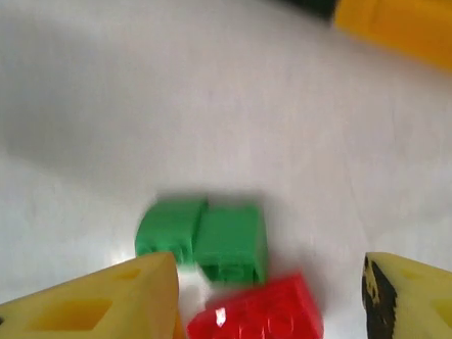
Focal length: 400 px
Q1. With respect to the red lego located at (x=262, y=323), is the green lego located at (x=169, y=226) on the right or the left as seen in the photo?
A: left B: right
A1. A

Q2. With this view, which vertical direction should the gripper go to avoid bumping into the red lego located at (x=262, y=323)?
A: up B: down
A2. A

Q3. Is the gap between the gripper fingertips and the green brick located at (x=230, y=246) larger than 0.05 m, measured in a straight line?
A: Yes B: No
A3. A

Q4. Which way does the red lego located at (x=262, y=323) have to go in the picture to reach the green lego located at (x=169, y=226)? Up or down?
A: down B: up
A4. B

